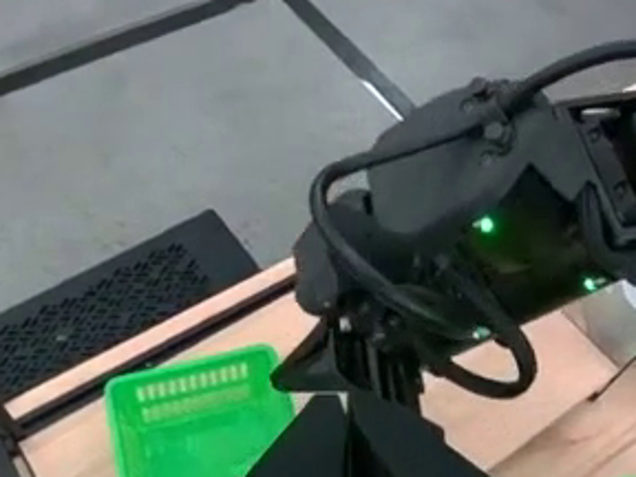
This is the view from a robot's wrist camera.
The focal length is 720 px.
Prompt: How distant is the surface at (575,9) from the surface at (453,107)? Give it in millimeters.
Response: around 2349mm

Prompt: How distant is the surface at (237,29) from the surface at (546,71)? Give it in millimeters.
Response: around 1993mm

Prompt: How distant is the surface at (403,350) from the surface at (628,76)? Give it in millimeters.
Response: around 1920mm

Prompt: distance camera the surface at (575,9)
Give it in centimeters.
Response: around 241.3cm

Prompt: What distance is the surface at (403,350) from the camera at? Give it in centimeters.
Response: around 36.0cm

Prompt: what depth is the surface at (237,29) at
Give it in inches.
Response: around 85.2in

